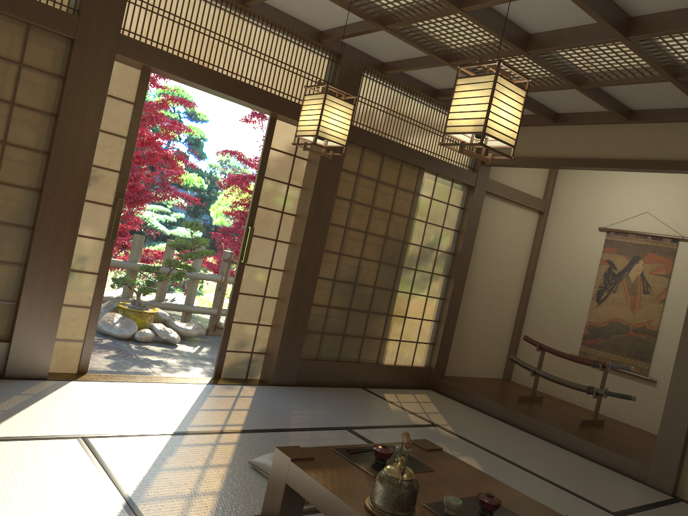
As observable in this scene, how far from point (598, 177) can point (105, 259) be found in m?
5.38

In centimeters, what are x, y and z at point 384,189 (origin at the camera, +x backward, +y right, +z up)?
(-571, 39, 65)

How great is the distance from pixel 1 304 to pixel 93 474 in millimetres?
1637

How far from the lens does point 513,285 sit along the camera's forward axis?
7.18 meters

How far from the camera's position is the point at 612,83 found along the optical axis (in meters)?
4.42

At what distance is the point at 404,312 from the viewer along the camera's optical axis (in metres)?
6.12

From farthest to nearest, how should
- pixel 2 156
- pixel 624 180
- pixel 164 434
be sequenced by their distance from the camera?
pixel 624 180 → pixel 2 156 → pixel 164 434

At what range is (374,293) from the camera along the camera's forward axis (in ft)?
19.1

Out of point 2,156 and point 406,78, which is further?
point 406,78

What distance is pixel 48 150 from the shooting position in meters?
3.87

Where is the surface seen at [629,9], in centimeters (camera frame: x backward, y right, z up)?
(-353, 170, 147)

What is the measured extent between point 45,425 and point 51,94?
2.07 meters

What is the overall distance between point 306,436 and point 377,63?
3.27 metres

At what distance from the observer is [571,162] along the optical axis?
558 centimetres

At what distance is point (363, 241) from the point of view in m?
5.64

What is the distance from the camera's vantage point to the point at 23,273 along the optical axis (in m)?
3.88

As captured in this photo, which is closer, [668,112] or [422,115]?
[668,112]

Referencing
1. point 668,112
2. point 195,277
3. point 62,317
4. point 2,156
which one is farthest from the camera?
point 195,277

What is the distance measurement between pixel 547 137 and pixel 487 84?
3.76 meters

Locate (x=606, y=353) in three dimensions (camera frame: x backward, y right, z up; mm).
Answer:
(-6441, 2836, -1035)

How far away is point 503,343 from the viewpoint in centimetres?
723

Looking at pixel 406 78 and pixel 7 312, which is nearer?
pixel 7 312

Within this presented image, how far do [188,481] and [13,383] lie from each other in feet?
5.24
